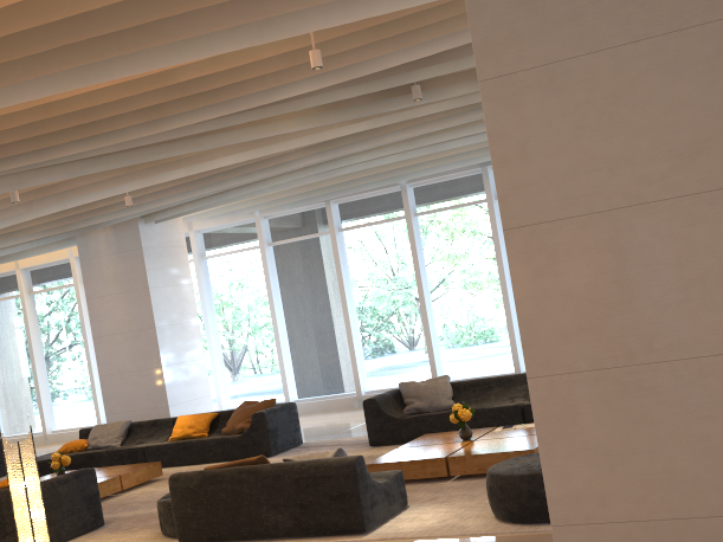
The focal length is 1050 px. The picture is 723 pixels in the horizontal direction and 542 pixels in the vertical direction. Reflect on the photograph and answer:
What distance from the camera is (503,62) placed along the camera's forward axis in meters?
4.38

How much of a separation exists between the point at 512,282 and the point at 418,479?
5.43 meters

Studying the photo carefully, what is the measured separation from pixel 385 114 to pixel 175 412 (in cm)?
724

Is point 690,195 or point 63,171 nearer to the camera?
point 690,195

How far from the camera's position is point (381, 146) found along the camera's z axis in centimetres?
1330

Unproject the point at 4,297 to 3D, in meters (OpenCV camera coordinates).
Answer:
(-7.16, 0.53, 20.76)

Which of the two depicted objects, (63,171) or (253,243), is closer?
(63,171)

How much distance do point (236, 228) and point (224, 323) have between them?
5.63 feet

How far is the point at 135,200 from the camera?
1462cm

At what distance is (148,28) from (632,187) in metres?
3.95

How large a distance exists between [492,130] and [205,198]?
36.7 feet

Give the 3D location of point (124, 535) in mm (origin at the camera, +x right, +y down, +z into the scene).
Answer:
(-2081, 2325, 9056)

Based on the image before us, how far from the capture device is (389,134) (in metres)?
12.2

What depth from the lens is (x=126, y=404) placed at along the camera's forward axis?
54.1 feet

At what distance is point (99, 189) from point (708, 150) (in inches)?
384

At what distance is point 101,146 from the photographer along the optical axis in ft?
31.6

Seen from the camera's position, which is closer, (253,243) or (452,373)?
(452,373)

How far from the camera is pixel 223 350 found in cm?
1881

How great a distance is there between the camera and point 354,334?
57.8 feet

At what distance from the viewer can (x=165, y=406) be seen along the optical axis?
16.2 meters

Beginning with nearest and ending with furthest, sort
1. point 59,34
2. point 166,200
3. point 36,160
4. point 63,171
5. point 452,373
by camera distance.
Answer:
point 59,34 → point 36,160 → point 63,171 → point 166,200 → point 452,373

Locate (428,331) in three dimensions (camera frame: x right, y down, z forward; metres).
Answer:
(1.08, 0.99, 16.97)

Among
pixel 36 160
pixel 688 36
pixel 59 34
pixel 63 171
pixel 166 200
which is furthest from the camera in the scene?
pixel 166 200
